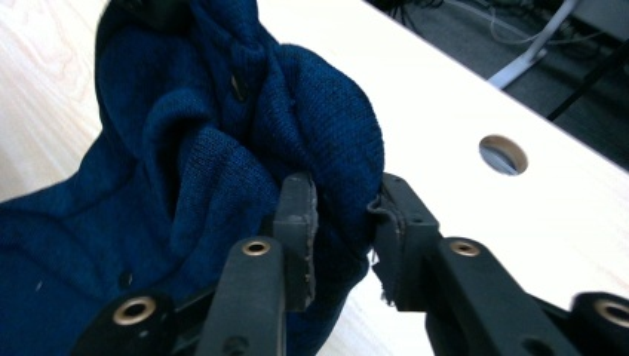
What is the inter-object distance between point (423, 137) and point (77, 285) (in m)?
0.30

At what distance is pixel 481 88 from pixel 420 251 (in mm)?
351

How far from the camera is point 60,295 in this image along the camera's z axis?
209mm

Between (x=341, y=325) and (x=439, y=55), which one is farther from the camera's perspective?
(x=439, y=55)

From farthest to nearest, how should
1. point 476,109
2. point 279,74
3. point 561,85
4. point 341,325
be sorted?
1. point 561,85
2. point 476,109
3. point 341,325
4. point 279,74

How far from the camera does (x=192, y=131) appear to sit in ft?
0.37

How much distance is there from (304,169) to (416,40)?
364mm

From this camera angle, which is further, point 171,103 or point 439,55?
point 439,55

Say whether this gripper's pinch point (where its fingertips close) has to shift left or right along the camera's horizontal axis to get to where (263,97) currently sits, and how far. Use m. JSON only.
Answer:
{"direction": "left", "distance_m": 0.024}

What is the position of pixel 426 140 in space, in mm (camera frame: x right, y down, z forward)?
(111, -38, 314)

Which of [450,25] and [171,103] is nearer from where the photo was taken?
[171,103]

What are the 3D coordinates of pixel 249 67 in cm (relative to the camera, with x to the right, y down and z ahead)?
(-1.8, -3.3, 9.4)

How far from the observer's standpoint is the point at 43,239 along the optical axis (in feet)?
0.73

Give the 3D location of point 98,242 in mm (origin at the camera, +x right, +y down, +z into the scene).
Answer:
(-149, 44, 222)

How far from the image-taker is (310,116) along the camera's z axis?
0.09 metres

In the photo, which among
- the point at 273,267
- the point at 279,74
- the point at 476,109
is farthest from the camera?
the point at 476,109

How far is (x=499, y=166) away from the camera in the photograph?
1.001ft

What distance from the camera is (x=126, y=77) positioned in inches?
5.61

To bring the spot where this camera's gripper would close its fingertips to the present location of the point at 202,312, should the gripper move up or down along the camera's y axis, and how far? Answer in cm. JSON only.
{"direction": "down", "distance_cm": 1.9}

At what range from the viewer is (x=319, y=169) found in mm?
90

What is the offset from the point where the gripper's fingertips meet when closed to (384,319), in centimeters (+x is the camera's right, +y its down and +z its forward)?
(4.2, 9.1, 11.5)

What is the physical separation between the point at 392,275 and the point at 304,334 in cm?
4.4

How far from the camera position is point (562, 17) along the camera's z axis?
1238 millimetres

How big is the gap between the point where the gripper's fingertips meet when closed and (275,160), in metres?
0.03

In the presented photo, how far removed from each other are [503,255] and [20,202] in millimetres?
375

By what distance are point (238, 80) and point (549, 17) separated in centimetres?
193.6

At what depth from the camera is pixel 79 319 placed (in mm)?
204
